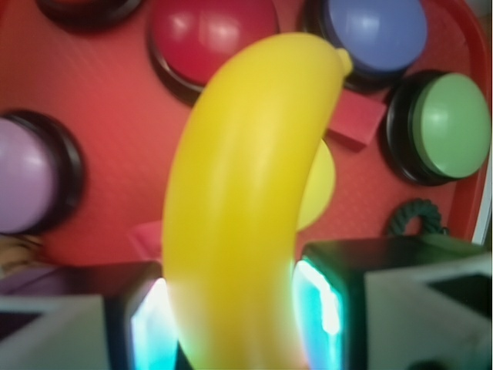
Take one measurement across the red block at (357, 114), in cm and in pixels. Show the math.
Actual span: about 3.4 cm
Edge pixels: (344, 145), (365, 97)
Apparent span = sqrt((365 - 344)^2 + (145 - 97)^2) = 52 px
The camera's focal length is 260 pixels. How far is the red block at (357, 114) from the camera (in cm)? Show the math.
Distance = focal length * actual span / apparent span = 260 * 3.4 / 52 = 17.0 cm
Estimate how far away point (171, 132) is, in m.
0.175
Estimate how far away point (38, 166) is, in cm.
13.9
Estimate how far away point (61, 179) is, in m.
0.150
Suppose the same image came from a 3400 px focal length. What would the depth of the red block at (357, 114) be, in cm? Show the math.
Distance = focal length * actual span / apparent span = 3400 * 3.4 / 52 = 222.3 cm
